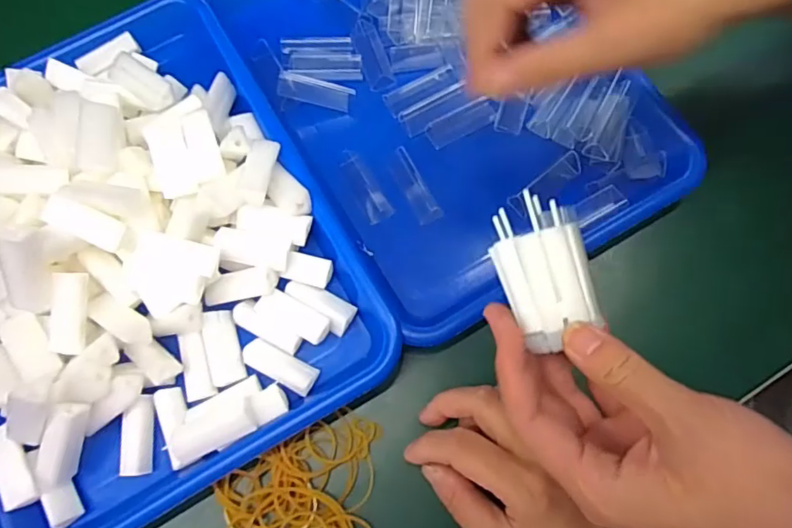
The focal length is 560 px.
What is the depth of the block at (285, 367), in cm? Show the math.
Opposite edges: (243, 348), (314, 385)
Real size: about 5.0 cm
Size in the image = sqrt((314 - 243)^2 + (385 - 348)^2) = 80 px
Distance from the camera = focal length * real size / size in the image = 560 * 5.0 / 80 = 35.0 cm
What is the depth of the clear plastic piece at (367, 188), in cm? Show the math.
Opposite edges: (346, 154), (385, 220)
Real size: about 5.4 cm
Size in the image = sqrt((385 - 346)^2 + (220 - 154)^2) = 77 px
Distance from the camera = focal length * real size / size in the image = 560 * 5.4 / 77 = 39.3 cm
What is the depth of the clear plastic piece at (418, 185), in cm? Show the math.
Opposite edges: (394, 151), (435, 220)
Real size: about 5.6 cm
Size in the image = sqrt((435 - 394)^2 + (220 - 151)^2) = 80 px
Distance from the camera = focal length * real size / size in the image = 560 * 5.6 / 80 = 39.2 cm
